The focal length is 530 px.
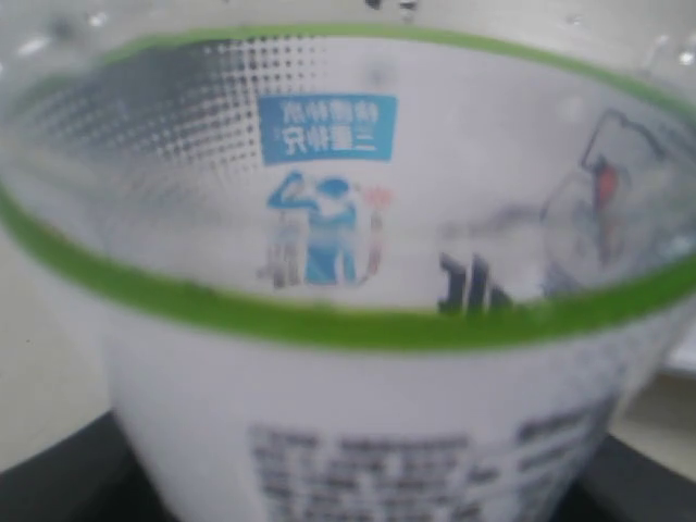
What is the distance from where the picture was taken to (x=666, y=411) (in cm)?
17.4

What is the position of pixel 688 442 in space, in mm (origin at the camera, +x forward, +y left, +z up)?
(166, -105, -63)

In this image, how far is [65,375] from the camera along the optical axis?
0.715 ft

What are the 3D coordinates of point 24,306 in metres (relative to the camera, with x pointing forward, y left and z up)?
(0.254, 0.151, -0.032)

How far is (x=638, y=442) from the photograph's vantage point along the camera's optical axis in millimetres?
168

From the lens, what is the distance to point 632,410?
0.176m

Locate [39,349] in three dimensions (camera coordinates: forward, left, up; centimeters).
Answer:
(23.1, 13.1, -4.8)

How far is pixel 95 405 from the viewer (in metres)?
0.205

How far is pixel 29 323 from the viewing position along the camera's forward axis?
0.802ft

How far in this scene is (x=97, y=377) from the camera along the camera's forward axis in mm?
216

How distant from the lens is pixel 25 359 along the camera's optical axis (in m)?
0.228

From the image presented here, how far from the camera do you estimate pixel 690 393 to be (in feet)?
0.584
